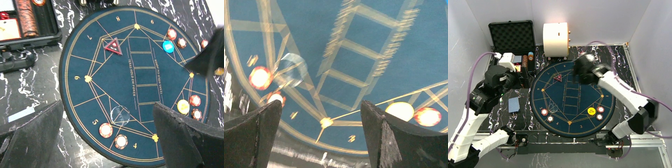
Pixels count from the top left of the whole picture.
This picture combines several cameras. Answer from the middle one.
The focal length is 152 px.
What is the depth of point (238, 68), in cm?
32.4
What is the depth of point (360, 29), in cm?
27.7
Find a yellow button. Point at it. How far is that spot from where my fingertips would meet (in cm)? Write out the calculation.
Where the fingertips would meet: at (320, 103), depth ≈ 14.9 cm
Yellow button: at (399, 110), depth ≈ 32.2 cm
Ahead = object depth − fingertip depth = 32.2 − 14.9 = 17.3 cm
Right of the fingertips ≈ 16.1 cm
Down from the fingertips ≈ 3.6 cm
Distance = √(ahead² + right² + down²) = √(17.3² + 16.1² + 3.6²) = 23.9 cm
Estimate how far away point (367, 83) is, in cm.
31.2
